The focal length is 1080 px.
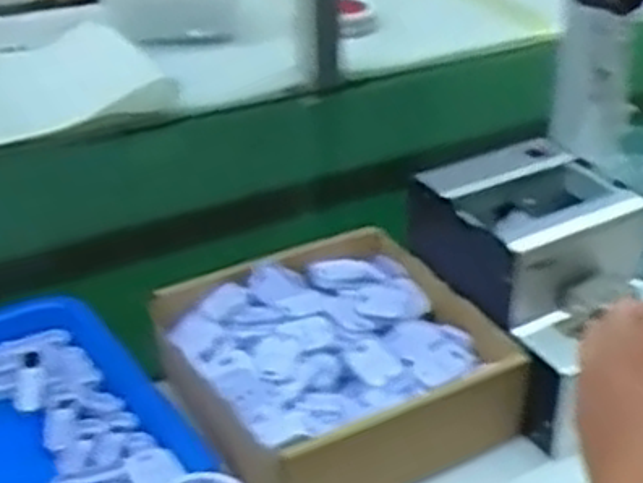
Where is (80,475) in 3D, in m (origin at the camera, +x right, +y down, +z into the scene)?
(-0.151, 0.150, 0.721)

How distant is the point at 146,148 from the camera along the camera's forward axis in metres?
1.227

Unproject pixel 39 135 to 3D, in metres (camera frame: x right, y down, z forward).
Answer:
(-0.288, -0.110, 1.198)

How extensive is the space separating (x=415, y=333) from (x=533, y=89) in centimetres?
60.6

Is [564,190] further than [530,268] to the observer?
Yes

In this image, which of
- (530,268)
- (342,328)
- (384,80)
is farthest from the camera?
(384,80)

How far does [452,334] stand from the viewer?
2.517 ft

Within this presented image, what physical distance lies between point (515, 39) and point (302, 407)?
0.821 m

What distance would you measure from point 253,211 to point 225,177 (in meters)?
0.217

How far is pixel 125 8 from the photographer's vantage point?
1.392m

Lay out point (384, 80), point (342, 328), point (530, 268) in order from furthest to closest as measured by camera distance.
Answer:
point (384, 80), point (342, 328), point (530, 268)

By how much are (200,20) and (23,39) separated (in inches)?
9.17

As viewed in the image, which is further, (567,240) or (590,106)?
(590,106)

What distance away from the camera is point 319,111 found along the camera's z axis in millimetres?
1274

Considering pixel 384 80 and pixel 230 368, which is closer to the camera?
pixel 230 368

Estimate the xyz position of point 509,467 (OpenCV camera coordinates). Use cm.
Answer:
(12.5, 15.2, 71.2)

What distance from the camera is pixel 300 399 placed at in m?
0.733

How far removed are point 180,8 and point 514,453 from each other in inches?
32.31

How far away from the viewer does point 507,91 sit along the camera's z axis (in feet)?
4.239

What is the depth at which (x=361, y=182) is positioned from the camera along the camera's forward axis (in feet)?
3.569

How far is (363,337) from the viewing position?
0.786 m

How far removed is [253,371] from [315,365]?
4.8 cm

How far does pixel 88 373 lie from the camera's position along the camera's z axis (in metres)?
0.819
